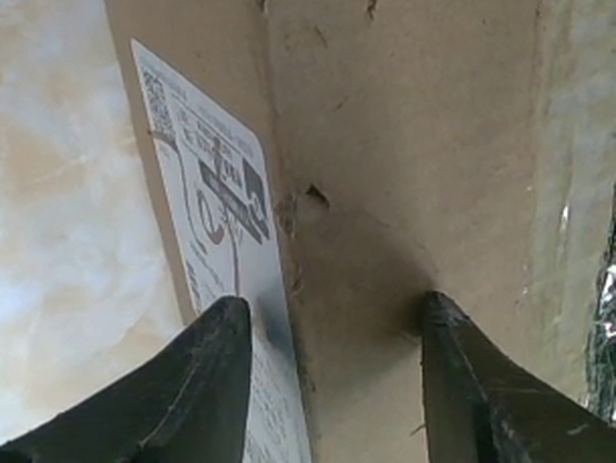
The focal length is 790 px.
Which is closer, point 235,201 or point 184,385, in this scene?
point 184,385

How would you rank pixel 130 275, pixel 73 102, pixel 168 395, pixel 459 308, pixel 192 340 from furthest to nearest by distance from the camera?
pixel 130 275 → pixel 73 102 → pixel 459 308 → pixel 192 340 → pixel 168 395

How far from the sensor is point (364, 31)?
0.11m

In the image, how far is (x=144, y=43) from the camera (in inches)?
6.46

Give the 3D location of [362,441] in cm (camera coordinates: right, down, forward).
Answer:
(1.0, 4.0, 14.9)

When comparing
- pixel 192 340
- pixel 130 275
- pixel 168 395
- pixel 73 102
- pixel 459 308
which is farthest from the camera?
pixel 130 275

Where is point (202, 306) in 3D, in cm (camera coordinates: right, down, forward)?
(-2.5, 1.8, 19.0)

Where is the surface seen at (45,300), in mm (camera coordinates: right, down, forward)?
(-73, 19, 223)

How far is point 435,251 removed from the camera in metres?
0.14

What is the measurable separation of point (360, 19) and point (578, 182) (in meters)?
0.07

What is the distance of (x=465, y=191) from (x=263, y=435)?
0.07 m

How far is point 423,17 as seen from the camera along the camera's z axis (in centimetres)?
11.4

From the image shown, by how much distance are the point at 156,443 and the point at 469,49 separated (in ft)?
0.25

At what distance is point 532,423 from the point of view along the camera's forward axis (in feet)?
0.28

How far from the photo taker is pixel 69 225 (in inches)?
8.54

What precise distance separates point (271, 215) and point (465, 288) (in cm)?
4.5

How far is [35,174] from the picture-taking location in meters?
0.21

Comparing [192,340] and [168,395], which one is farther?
[192,340]

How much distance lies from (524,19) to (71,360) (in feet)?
0.55

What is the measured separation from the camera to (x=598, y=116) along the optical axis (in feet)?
0.47

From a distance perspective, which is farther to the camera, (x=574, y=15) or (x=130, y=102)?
(x=130, y=102)

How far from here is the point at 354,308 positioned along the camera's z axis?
0.437 ft
